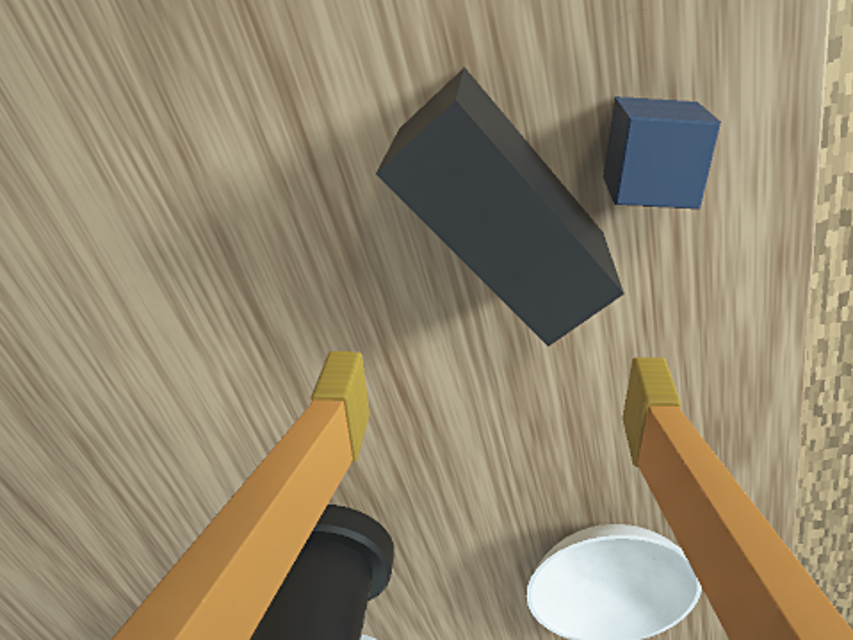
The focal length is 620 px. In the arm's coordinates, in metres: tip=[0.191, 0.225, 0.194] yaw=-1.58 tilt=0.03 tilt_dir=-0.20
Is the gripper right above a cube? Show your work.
Cube: at (659, 152)
Going straight down, the gripper lands at: (498, 230)
Gap right in the picture ≈ 0.067 m
Gap up in the picture ≈ 0.026 m
Picture right, in the arm's axes = (cos(yaw), sin(yaw)) = (cos(-1.58), sin(-1.58)) = (-0.009, -1.000)
Picture up, in the arm's axes = (-sin(yaw), cos(yaw)) = (1.000, -0.009)
Move = gap right × picture right + gap up × picture up = 0.067 × (-0.009, -1.000) + 0.026 × (1.000, -0.009) = (0.025, -0.067) m
Target = tip + move = (0.191, 0.225) + (0.025, -0.067) = (0.216, 0.158) m
Length of the move = √(0.025² + (-0.067)²) = 0.072 m
Lined up (within 0.02 m)? 0.072 ≥ 0.02, so no
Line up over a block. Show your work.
Block: at (501, 209)
Going straight down, the gripper lands at: (498, 230)
Gap right in the picture ≈ 0.001 m
Gap up in the picture ≈ 0.009 m
Picture right, in the arm's axes = (cos(yaw), sin(yaw)) = (cos(-1.58), sin(-1.58)) = (-0.009, -1.000)
Picture up, in the arm's axes = (-sin(yaw), cos(yaw)) = (1.000, -0.009)
Move = gap right × picture right + gap up × picture up = 0.001 × (-0.009, -1.000) + 0.009 × (1.000, -0.009) = (0.009, -0.001) m
Target = tip + move = (0.191, 0.225) + (0.009, -0.001) = (0.200, 0.224) m
Length of the move = √(0.009² + (-0.001)²) = 0.009 m
Lined up to begin with (within 0.02 m)? 0.009 < 0.02, so yes
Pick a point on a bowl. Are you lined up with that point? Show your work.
Bowl: at (613, 585)
Going straight down, the gripper lands at: (498, 230)
Gap right in the picture ≈ 0.091 m
Gap up in the picture ≈ -0.308 m
Picture right, in the arm's axes = (cos(yaw), sin(yaw)) = (cos(-1.58), sin(-1.58)) = (-0.009, -1.000)
Picture up, in the arm's axes = (-sin(yaw), cos(yaw)) = (1.000, -0.009)
Move = gap right × picture right + gap up × picture up = 0.091 × (-0.009, -1.000) + (-0.308) × (1.000, -0.009) = (-0.309, -0.088) m
Target = tip + move = (0.191, 0.225) + (-0.309, -0.088) = (-0.118, 0.137) m
Length of the move = √((-0.309)² + (-0.088)²) = 0.321 m
Lined up (within 0.02 m)? 0.321 ≥ 0.02, so no
